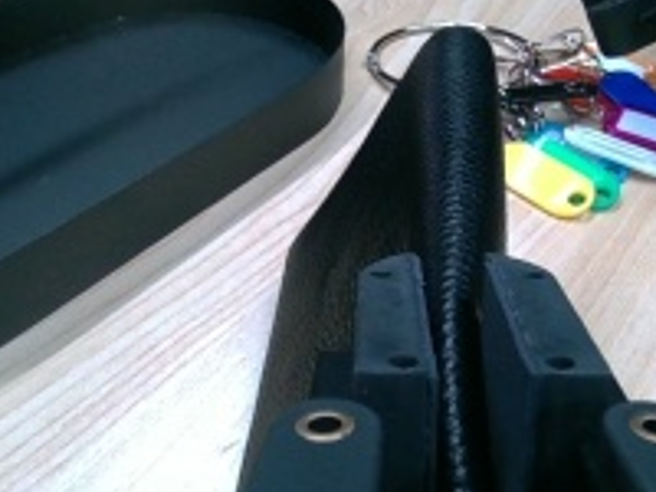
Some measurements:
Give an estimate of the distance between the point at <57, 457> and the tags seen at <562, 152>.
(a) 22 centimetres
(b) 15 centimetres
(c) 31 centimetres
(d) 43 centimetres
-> (a)
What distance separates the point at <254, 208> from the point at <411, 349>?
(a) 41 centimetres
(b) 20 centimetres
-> (b)
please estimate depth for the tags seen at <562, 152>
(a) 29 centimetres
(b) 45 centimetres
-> (a)
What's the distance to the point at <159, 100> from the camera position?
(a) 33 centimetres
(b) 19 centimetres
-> (a)
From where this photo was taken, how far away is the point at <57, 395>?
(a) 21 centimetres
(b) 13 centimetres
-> (a)
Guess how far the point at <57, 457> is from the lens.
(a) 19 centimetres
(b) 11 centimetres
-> (a)
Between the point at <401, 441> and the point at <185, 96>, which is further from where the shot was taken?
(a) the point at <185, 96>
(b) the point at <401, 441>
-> (a)
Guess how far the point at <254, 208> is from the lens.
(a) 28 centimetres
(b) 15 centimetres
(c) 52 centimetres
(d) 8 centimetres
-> (a)
